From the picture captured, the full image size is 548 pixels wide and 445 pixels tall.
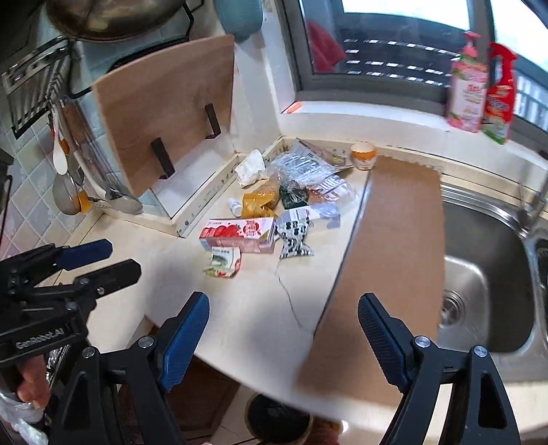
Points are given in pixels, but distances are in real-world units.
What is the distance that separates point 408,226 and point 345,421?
355 mm

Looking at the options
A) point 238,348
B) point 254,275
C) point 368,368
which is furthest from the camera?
point 254,275

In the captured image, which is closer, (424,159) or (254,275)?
(254,275)

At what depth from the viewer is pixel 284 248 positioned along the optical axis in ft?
1.324

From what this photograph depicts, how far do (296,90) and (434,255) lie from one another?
2.065 ft

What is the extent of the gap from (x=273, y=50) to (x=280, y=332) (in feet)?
2.191

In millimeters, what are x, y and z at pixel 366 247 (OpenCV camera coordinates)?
(162, 42, 369)

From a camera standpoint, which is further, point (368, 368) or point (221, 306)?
point (221, 306)

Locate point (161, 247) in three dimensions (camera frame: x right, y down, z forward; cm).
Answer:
(-27.1, 5.7, 48.9)

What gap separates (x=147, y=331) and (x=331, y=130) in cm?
66.9

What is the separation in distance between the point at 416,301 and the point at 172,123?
1.690 ft

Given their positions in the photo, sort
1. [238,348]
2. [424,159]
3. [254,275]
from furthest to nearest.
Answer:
[424,159] > [254,275] > [238,348]

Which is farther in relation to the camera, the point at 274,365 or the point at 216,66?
the point at 216,66

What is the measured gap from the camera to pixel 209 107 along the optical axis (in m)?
0.431

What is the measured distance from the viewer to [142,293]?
16.08 inches

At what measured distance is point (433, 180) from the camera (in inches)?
17.62

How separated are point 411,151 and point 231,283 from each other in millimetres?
550

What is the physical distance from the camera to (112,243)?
1.829ft

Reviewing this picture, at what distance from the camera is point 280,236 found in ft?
1.334

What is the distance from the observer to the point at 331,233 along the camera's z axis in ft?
1.342

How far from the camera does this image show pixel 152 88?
27.0cm

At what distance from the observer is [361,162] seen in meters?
0.513

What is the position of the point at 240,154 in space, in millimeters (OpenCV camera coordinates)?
(-96, -195, 623)
